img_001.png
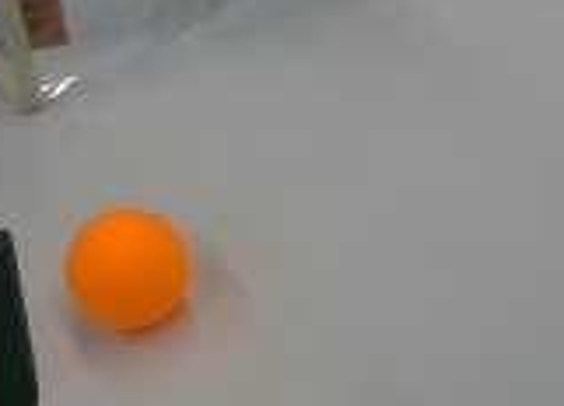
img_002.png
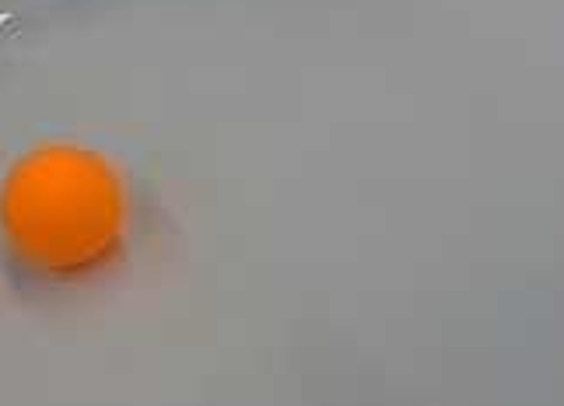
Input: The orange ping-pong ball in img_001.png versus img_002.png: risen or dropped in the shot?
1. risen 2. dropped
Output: 2.
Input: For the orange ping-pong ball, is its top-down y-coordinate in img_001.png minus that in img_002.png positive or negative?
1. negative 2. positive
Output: 2.
